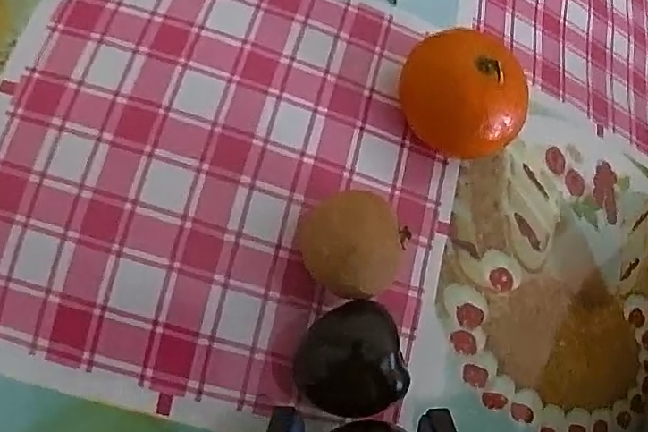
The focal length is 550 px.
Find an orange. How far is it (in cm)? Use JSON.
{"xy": [461, 82], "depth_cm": 13.6}
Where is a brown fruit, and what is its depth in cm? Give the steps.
Location: (352, 240)
Opposite edges: (324, 201), (384, 289)
Size in pixels = √((384 - 324)² + (289 - 201)²) = 107 px
True size ≈ 2.5 cm
Depth = focal length · true size / size in pixels = 550 · 2.5 / 107 = 12.9 cm
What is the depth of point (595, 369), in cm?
17.9
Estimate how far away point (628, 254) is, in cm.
19.2
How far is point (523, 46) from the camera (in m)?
0.18
